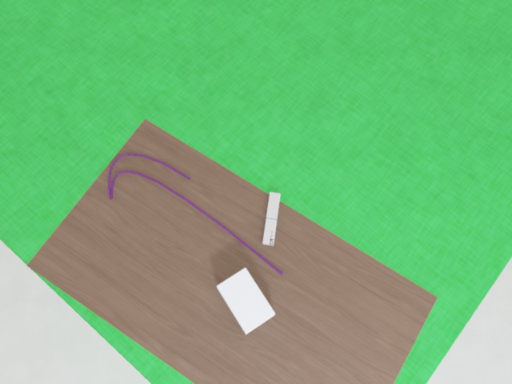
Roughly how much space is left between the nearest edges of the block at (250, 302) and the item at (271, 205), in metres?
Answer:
roughly 0.05 m
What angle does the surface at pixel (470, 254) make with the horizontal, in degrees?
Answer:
roughly 0°
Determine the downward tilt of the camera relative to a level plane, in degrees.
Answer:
roughly 71°
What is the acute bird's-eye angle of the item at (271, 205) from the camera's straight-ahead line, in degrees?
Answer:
roughly 5°
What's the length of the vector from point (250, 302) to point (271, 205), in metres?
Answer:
roughly 0.18 m
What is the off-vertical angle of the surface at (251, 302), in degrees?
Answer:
roughly 90°
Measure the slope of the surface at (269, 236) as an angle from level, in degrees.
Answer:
roughly 0°
